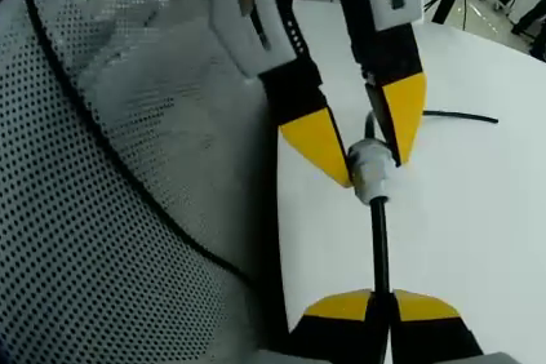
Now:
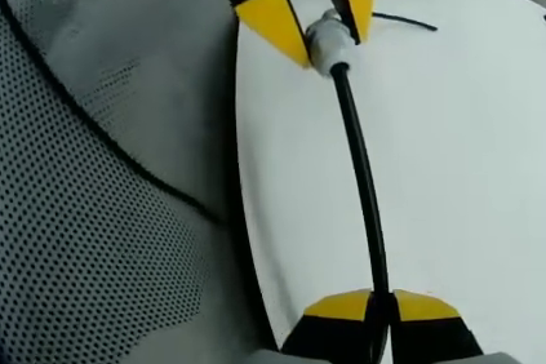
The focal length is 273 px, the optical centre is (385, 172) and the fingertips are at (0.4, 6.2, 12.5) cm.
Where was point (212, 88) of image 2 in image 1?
[252, 162]
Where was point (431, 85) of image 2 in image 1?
[464, 173]
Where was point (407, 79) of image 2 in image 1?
[441, 168]
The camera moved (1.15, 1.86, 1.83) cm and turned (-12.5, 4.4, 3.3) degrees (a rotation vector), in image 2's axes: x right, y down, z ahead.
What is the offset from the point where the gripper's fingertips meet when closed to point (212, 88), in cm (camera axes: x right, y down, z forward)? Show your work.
Match in image 1: (252, 162)
Lens distortion: too large to triangulate
Depth by eye: about 19.3 cm
Right of the camera: about -15.0 cm
Down from the camera: about -7.2 cm
From the fingertips = (right, down, depth) - fingertips = (-15.0, -7.2, 19.3) - (0.4, 6.2, 12.5) = (-15.4, -13.4, 6.8) cm
Between the fingers? no
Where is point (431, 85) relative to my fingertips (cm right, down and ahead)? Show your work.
Match in image 1: (464, 173)
Lens distortion: too large to triangulate
Depth by eye: about 28.7 cm
Right of the camera: about 5.1 cm
Down from the camera: about -9.5 cm
From the fingertips = (right, down, depth) - fingertips = (5.1, -9.5, 28.7) - (0.4, 6.2, 12.5) = (4.7, -15.7, 16.2) cm
Between the fingers? no
